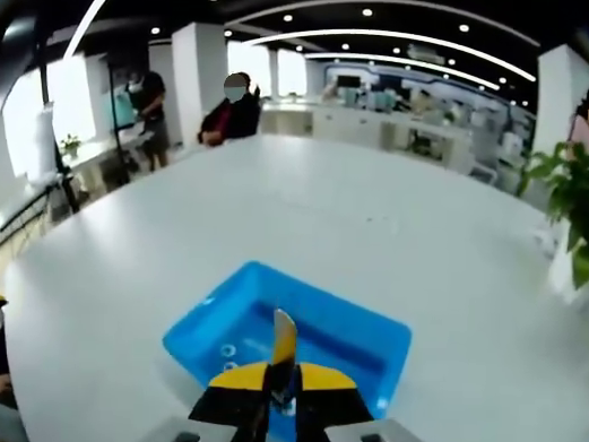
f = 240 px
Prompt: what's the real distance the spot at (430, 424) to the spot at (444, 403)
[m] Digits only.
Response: 0.028

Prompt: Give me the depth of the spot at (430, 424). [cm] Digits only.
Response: 12.6

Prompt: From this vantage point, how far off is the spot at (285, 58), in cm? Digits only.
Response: 466.5

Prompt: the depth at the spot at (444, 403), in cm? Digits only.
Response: 14.1

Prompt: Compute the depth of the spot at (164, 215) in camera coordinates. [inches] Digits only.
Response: 17.0

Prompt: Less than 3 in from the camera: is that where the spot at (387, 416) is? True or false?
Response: false

